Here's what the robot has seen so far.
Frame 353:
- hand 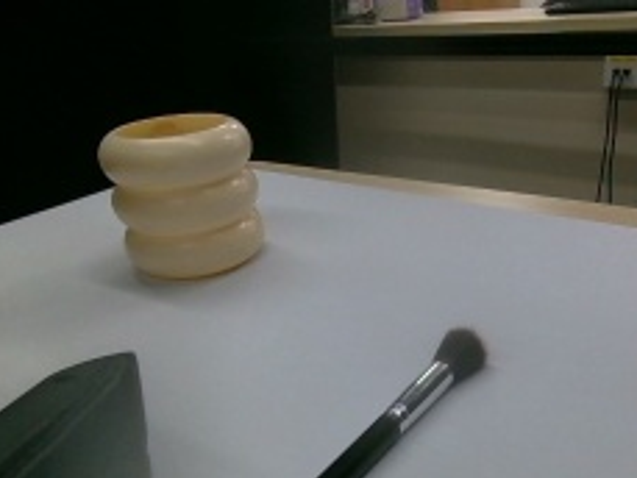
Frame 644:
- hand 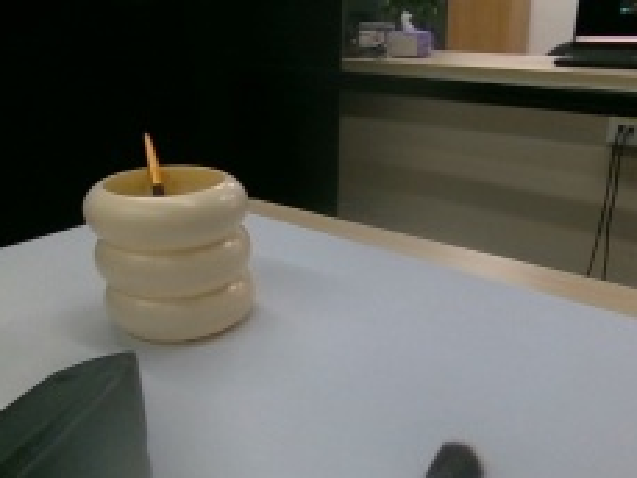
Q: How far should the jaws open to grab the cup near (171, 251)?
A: 98 mm
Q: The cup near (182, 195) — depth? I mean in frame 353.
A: 397 mm
